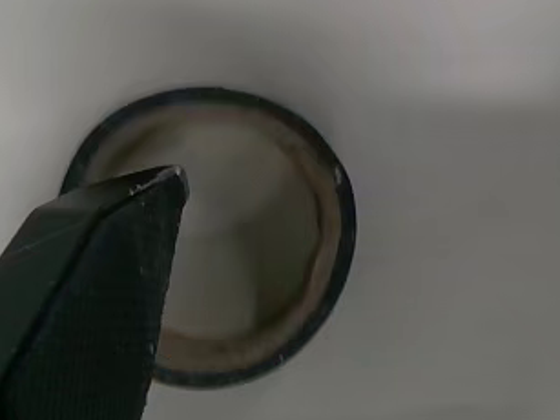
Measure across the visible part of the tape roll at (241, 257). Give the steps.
Actual size ≈ 4.4 cm
Edge pixels: (160, 93), (291, 356)
Apparent size = sqrt((291 - 160)^2 + (356 - 93)^2) = 294 px
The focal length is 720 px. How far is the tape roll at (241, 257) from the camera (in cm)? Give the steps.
Depth = focal length * actual size / apparent size = 720 * 4.4 / 294 = 10.8 cm
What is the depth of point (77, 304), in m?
0.066
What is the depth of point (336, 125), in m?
0.111
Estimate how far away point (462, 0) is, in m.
0.116
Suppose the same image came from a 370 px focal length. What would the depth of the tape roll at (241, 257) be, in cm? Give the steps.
Depth = focal length * actual size / apparent size = 370 * 4.4 / 294 = 5.5 cm
